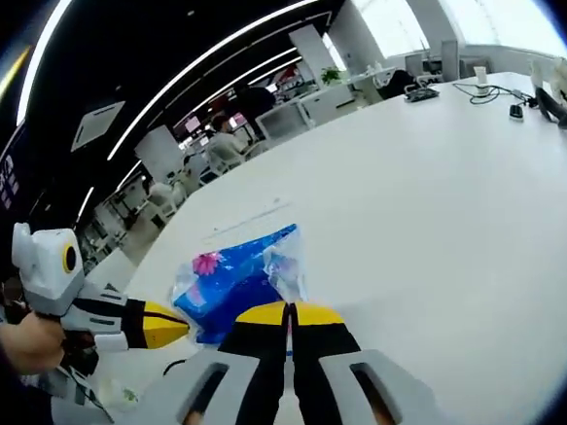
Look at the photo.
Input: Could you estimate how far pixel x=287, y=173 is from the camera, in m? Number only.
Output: 0.613
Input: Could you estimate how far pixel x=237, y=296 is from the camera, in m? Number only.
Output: 0.147
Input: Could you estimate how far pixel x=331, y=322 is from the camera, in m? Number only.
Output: 0.084
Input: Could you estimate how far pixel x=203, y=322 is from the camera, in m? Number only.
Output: 0.155
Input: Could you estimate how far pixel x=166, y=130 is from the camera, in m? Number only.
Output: 4.743
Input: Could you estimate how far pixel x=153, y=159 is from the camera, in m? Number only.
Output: 4.735
